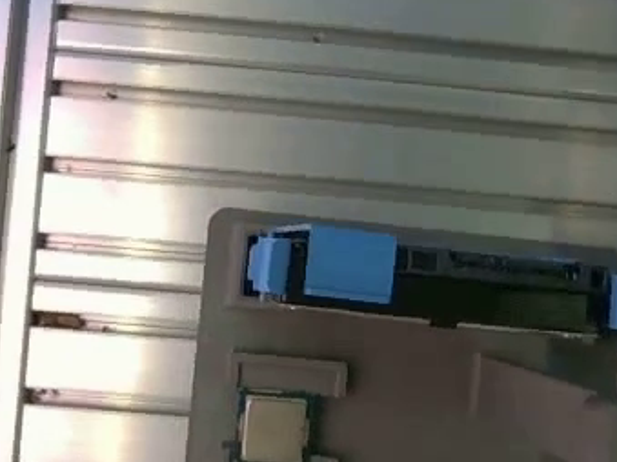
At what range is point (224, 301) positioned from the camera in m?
0.360

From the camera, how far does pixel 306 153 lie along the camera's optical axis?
1.240 feet

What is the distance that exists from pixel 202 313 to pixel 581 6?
0.846 ft

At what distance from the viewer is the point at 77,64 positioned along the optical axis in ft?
1.204

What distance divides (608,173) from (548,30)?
0.083 meters

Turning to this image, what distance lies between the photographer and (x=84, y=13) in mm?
372

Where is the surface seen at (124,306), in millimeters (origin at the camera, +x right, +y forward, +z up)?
(-95, 364, -39)

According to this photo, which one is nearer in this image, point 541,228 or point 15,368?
point 15,368

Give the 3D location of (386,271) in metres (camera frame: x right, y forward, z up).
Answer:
(0.023, 0.217, -0.012)

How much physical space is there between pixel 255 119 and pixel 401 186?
84 millimetres

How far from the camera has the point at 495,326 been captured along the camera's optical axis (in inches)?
8.86

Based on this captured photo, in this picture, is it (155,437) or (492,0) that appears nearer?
(155,437)

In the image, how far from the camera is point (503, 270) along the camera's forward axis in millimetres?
227

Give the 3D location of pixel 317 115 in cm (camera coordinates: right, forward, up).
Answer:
(0.4, 38.2, 6.0)

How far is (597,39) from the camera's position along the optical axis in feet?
1.307

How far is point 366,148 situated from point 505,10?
0.344ft

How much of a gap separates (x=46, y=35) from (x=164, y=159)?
0.291 feet

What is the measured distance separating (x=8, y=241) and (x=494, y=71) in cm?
27.1

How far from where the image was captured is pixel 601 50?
0.398 m

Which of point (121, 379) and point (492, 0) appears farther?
point (492, 0)

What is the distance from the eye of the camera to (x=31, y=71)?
1.191 ft
